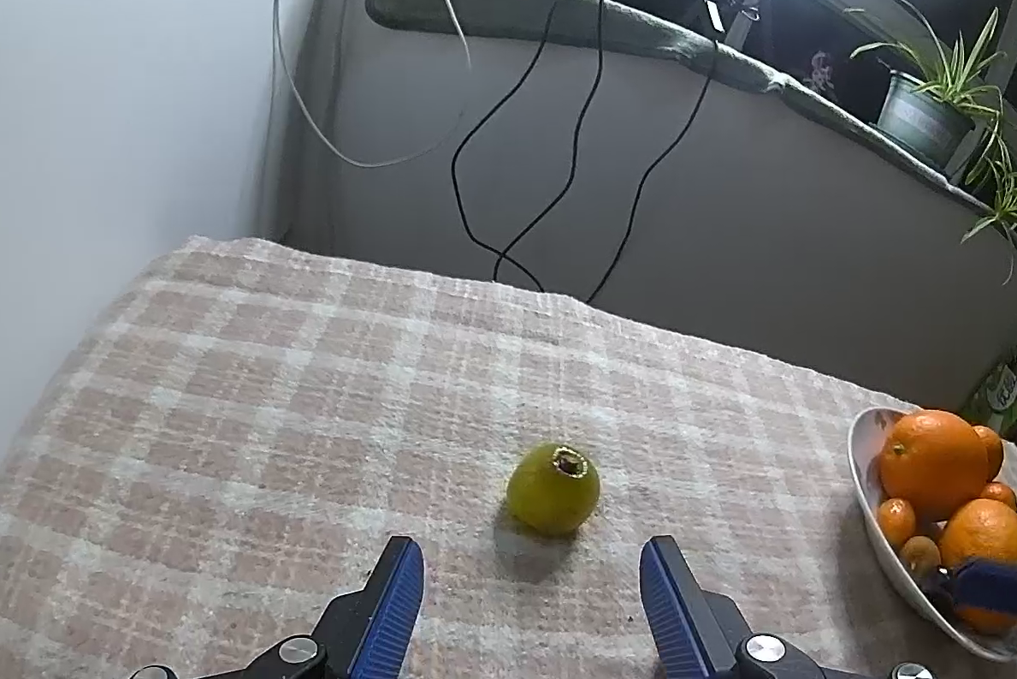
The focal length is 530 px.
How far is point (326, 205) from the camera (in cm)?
52.3
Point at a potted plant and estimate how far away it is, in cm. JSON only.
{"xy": [925, 110], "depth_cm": 48.7}
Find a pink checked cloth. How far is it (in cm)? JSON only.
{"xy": [283, 441], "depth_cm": 18.8}
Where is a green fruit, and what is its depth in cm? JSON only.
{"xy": [553, 497], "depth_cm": 18.3}
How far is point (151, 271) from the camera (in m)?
0.232
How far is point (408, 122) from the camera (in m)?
0.463
